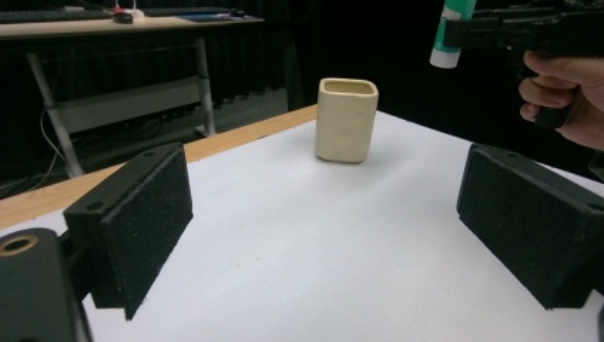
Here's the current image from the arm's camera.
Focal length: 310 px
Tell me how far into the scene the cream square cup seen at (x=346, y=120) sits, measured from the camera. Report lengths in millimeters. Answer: 429 mm
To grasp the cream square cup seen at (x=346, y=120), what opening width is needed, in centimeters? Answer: 7.9 cm
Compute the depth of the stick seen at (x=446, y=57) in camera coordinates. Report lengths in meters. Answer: 0.285 m
